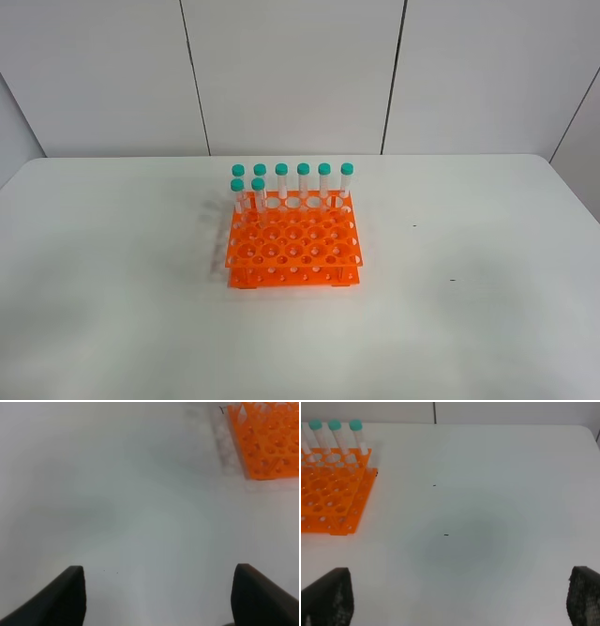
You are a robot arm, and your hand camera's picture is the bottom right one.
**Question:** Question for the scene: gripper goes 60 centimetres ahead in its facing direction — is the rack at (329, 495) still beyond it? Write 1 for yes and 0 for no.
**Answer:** 0

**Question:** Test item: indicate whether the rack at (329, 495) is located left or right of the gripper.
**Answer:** Left.

